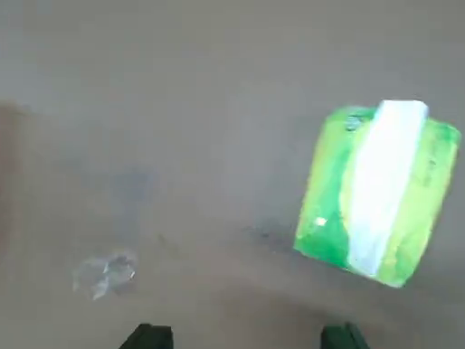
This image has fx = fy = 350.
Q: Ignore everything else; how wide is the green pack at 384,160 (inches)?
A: Around 4.2in.
